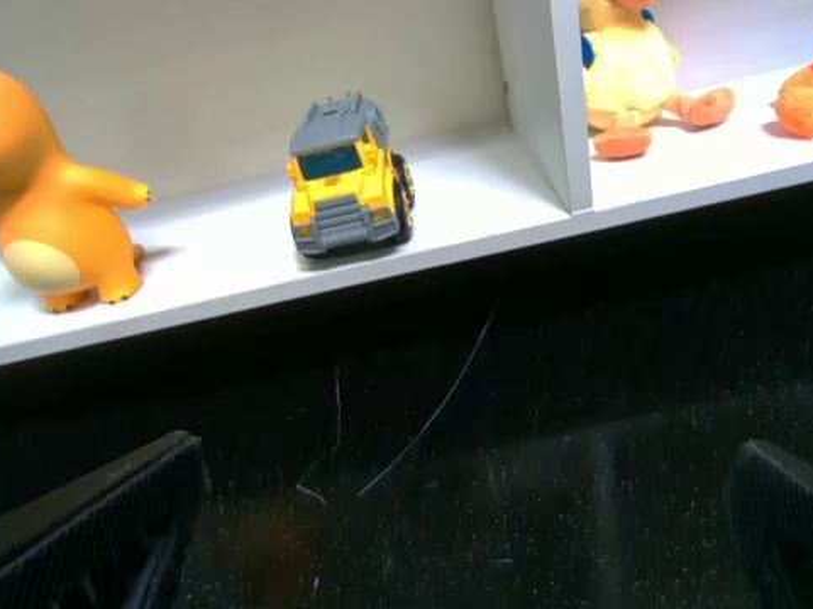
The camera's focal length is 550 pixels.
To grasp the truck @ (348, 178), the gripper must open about 0.067 metres.
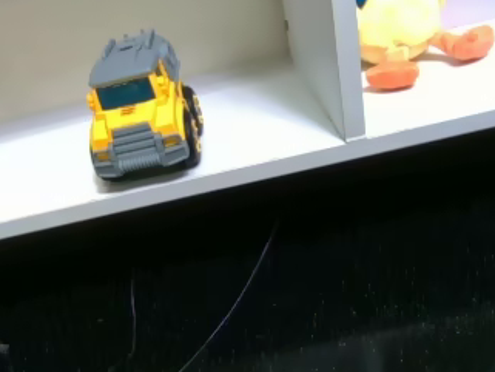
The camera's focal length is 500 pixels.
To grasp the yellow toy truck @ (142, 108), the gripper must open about 0.067 metres.
